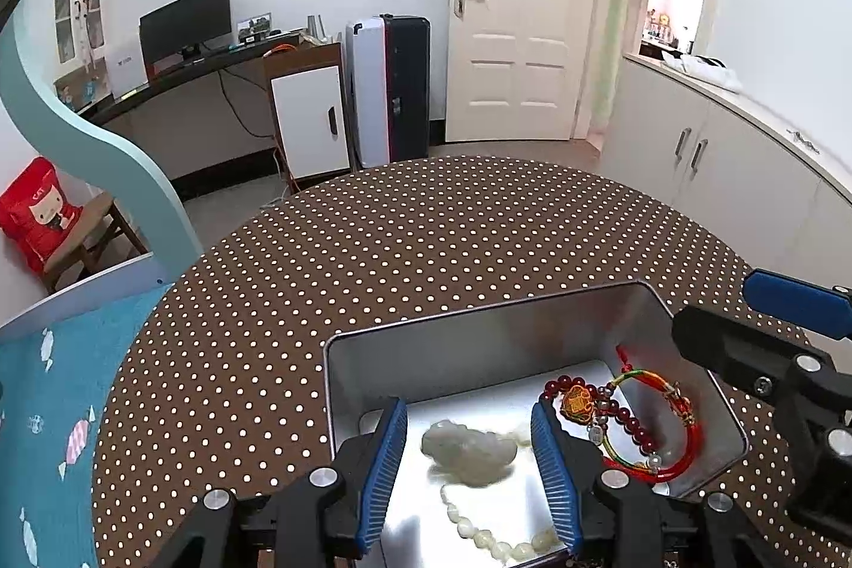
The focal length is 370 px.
Input: Sliding the gold charm straight sideways out of the frame, which way is the shorter trip, left or right?
Output: right
Input: Does the gold charm come before or after the image centre in a right-to-left scan?
Output: before
